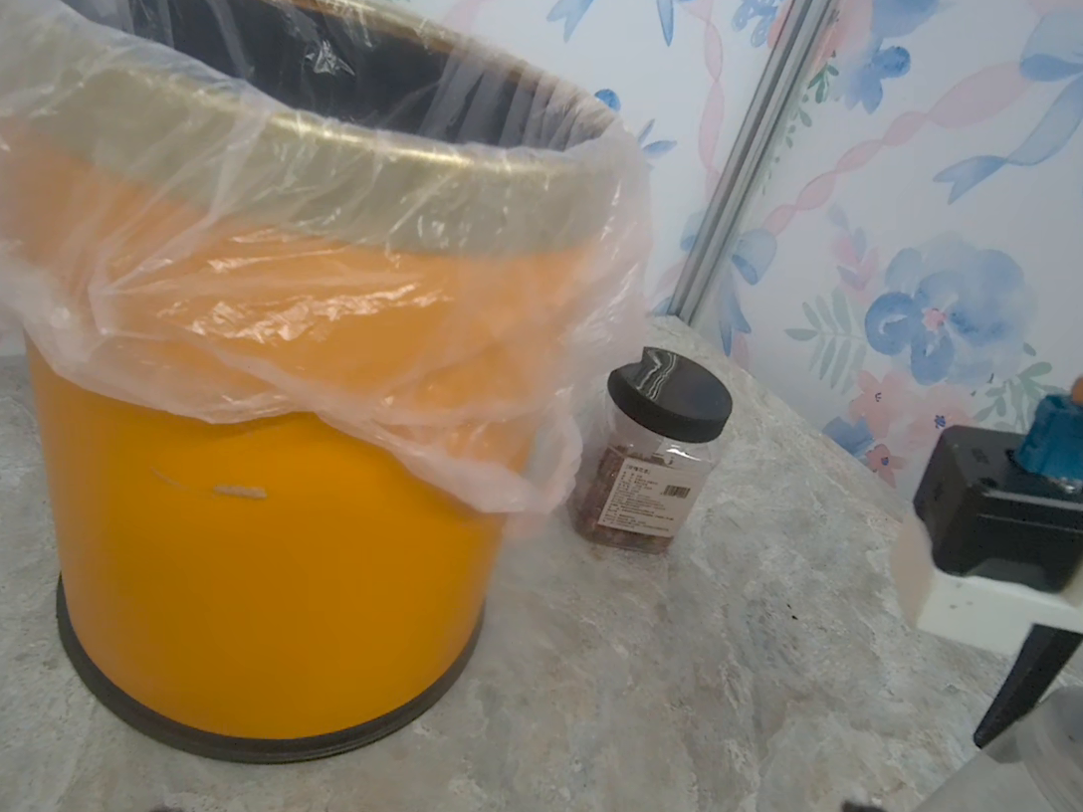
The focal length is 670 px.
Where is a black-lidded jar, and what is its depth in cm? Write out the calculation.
Position in the image: (661, 426)
Opposite edges: (622, 547), (682, 356)
Size in the image = sqrt((682 - 622)^2 + (547 - 356)^2) = 200 px
Actual size ≈ 13.5 cm
Distance = focal length * actual size / size in the image = 670 * 13.5 / 200 = 45.2 cm
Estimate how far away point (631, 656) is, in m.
0.417
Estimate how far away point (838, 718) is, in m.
0.425
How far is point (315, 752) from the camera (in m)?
0.313
